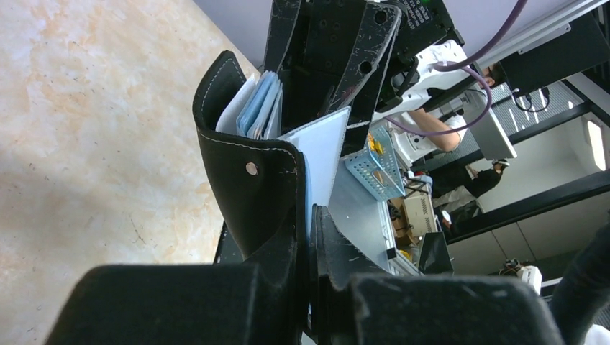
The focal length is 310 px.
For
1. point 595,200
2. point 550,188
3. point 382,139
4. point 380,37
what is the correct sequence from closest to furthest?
point 380,37 < point 382,139 < point 595,200 < point 550,188

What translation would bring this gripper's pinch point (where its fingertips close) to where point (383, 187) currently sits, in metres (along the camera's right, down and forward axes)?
(0.212, 0.025, 0.756)

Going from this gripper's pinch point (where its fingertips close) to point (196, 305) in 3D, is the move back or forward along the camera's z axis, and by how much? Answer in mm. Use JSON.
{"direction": "back", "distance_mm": 111}

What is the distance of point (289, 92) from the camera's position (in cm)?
21.6

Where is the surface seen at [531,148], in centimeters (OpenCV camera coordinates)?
(297.6, -32.4, 412.6)

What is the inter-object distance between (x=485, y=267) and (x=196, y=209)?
4.81 meters

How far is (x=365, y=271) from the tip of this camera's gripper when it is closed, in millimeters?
71

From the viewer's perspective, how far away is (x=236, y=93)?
15.9 cm

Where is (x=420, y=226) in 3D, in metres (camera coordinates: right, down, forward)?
(1.086, 0.534, 3.053)

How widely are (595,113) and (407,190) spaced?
8.979 ft

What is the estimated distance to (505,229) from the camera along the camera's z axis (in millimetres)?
3945

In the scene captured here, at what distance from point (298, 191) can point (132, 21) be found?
0.46m

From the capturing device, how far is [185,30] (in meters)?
0.53

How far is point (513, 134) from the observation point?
4.34 metres

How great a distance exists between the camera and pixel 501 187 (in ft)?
13.65

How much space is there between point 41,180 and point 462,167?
475.1cm

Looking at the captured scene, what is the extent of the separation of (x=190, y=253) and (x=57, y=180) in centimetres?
14.4

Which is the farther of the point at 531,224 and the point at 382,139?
the point at 531,224

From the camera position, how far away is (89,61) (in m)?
0.35

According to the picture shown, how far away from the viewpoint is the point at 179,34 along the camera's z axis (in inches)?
20.15

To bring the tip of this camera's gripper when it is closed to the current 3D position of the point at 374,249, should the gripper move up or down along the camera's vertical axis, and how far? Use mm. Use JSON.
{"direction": "down", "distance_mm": 172}

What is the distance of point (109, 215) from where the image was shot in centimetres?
29.2

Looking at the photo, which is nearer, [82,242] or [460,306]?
[460,306]

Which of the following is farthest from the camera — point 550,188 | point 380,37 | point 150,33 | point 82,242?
point 550,188

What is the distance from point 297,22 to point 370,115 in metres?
0.08

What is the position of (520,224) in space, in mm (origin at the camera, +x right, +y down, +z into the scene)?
(2637, 653, 3859)

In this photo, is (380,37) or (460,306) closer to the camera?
(460,306)
